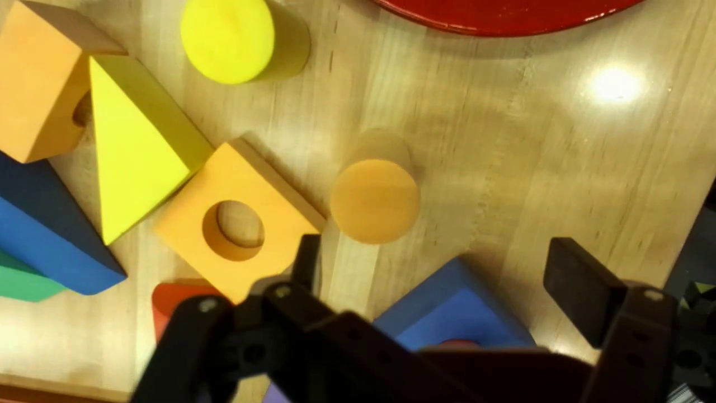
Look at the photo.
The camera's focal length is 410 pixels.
How far is pixel 230,103 to the orange cylinder at 376,202? (in cm) Round it. Number only.
12
Verify: pixel 364,30 has smaller depth from the camera than pixel 237,338.
No
Which one is farther, camera-wise: pixel 53,125 or the orange cylinder at 376,202?
pixel 53,125
depth of pixel 445,142
(in cm) Round it. Number only.
24
What's the distance from my viewpoint to pixel 381,127? (in cm) Round it. Number only.
24
Depth estimate for pixel 230,103, please. (in cm) Round it. Number only.
24
Report the depth value at pixel 660,148. (in cm) Round it. Number only.
23
How far are pixel 445,142 and pixel 237,338 from each other? (in cm) Round it. Number only.
17
